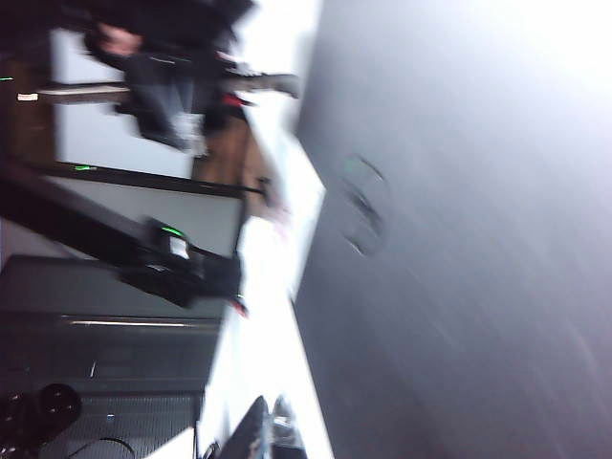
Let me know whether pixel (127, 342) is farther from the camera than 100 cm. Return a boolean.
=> True
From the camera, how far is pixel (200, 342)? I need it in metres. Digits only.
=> 2.632
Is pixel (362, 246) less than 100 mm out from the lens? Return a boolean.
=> False
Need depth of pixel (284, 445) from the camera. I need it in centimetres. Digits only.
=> 8.7
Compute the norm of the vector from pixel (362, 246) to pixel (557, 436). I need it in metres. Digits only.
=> 0.152
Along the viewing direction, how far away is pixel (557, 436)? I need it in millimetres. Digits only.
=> 127
